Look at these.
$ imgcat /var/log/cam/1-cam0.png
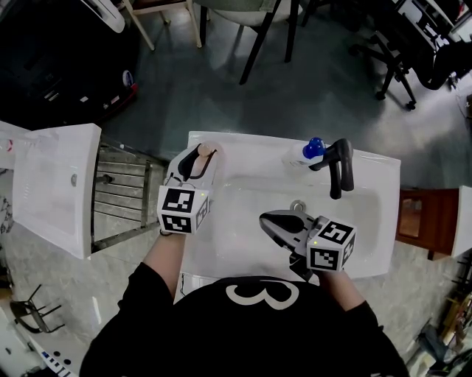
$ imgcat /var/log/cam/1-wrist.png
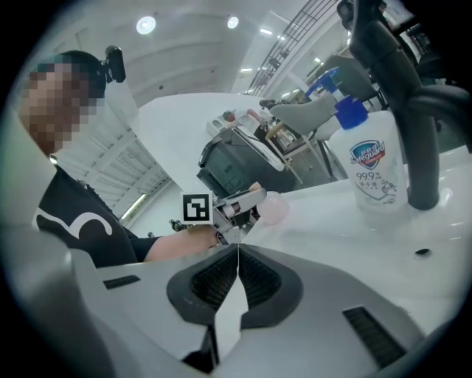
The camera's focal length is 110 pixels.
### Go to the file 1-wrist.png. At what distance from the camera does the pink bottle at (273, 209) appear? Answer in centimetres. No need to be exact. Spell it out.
Twenty-six centimetres.

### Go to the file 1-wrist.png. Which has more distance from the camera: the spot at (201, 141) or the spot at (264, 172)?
The spot at (201, 141).

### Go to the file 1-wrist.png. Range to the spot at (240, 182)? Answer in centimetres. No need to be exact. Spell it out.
One hundred seventeen centimetres.

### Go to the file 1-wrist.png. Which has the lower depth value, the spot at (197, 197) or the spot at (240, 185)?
The spot at (197, 197).

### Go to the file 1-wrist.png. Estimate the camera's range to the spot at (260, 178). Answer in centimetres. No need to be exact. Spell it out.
One hundred fourteen centimetres.

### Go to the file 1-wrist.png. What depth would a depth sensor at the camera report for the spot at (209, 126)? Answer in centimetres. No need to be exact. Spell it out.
Two hundred thirty-three centimetres.

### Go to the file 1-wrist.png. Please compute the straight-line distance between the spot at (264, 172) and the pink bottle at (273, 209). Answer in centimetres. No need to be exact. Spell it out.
Ninety-seven centimetres.

